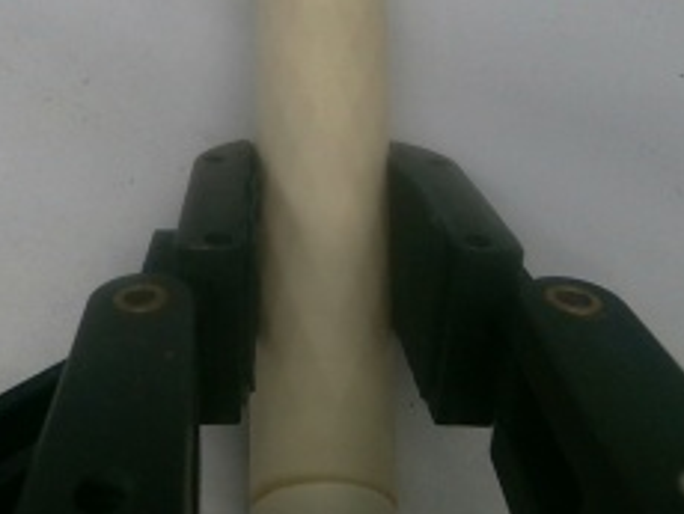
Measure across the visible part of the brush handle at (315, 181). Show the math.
Actual span ≈ 1.7 cm
Edge pixels: (266, 181), (385, 181)
Apparent span = 385 - 266 = 119 px
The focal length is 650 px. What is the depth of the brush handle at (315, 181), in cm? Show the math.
Distance from the camera = focal length * actual span / apparent span = 650 * 1.7 / 119 = 9.3 cm
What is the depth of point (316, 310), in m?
0.08
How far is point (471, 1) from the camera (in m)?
0.13
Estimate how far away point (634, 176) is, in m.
0.12
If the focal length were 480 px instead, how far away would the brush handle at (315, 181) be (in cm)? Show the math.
Distance from the camera = focal length * actual span / apparent span = 480 * 1.7 / 119 = 6.9 cm
